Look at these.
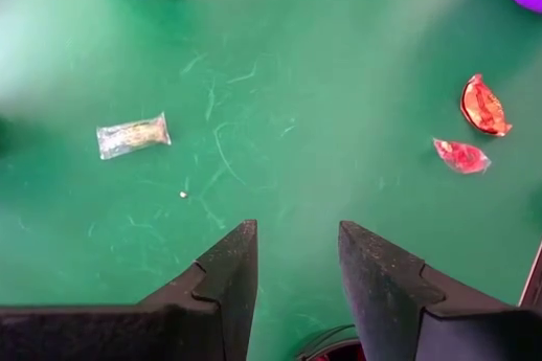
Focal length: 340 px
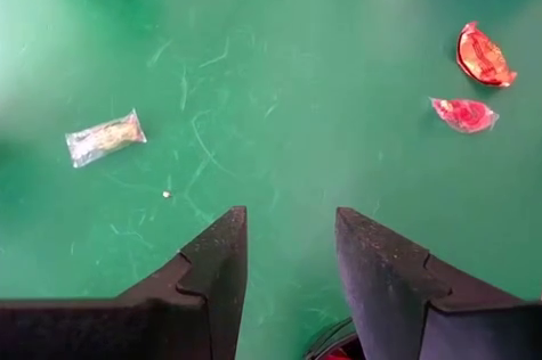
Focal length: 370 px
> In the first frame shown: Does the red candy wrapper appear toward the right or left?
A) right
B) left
A
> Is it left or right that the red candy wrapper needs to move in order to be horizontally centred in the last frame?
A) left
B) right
A
